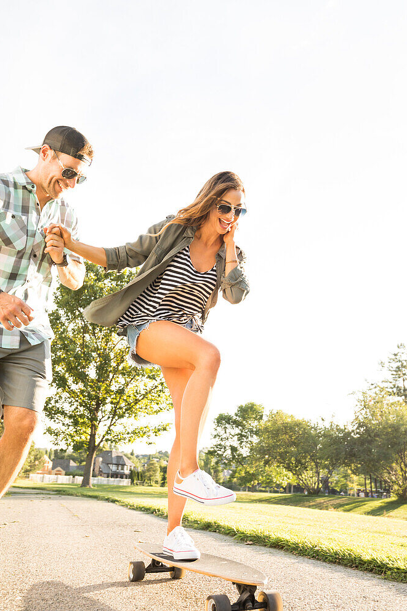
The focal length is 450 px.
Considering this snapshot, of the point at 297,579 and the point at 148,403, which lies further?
the point at 148,403

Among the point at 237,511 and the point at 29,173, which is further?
the point at 237,511

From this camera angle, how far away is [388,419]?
121 ft

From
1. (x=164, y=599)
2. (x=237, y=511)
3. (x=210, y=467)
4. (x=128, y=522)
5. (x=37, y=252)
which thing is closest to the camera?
(x=164, y=599)

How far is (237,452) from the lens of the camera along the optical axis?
6170cm

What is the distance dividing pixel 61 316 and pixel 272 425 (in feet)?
105

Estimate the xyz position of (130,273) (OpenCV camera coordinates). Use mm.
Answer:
(-4068, -1818, 25092)

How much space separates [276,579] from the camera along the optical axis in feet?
10.2

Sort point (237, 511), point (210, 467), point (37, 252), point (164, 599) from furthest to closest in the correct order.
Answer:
point (210, 467) > point (237, 511) > point (37, 252) > point (164, 599)

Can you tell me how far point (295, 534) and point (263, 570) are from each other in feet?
6.62

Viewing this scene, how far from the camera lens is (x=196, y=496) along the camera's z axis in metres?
2.59

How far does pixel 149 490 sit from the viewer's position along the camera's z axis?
23406 mm

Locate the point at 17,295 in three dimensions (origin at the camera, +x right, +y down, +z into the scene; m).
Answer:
(-1.23, -0.07, 2.98)

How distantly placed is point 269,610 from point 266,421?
168ft

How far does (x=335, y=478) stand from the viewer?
66.8 meters

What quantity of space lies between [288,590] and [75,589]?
4.19 feet

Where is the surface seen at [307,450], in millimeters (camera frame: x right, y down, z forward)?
(10253, 14272, 44641)

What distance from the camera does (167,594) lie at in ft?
8.77

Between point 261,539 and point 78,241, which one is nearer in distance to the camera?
point 78,241

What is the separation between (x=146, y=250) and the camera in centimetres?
341

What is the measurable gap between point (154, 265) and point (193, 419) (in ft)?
3.76

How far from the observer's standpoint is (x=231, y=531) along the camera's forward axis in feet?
18.4

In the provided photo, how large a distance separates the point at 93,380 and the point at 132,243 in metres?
22.3
